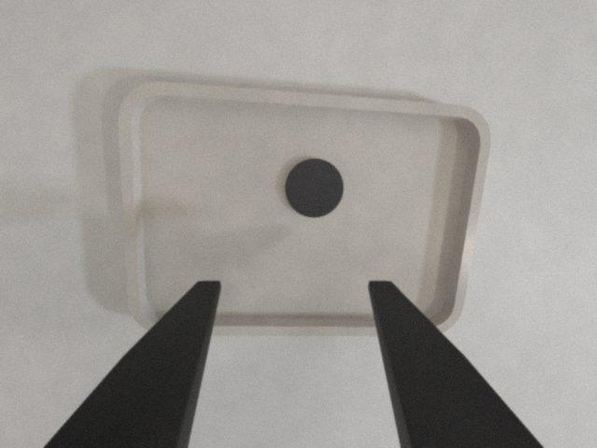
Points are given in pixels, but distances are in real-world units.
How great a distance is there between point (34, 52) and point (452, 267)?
0.633ft

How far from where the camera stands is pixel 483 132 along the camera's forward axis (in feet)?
0.417

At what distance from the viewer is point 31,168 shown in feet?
0.410

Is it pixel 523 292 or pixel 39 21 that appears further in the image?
pixel 523 292

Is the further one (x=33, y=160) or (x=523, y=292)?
(x=523, y=292)

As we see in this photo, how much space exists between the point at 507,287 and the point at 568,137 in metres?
0.074

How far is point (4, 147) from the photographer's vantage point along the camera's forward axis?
123mm

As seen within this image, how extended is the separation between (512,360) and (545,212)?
0.259ft

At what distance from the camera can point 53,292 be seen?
136 millimetres

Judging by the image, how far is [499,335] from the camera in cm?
15.9

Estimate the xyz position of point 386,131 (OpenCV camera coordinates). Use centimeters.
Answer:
(3.7, -3.9, 13.1)

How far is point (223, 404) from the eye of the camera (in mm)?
153

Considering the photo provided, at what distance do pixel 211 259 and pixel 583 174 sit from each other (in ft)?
0.579

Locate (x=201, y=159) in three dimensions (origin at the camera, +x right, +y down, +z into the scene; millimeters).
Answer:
(-39, -27, 127)

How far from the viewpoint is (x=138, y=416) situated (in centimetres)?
7.1

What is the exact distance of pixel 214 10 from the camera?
0.392ft
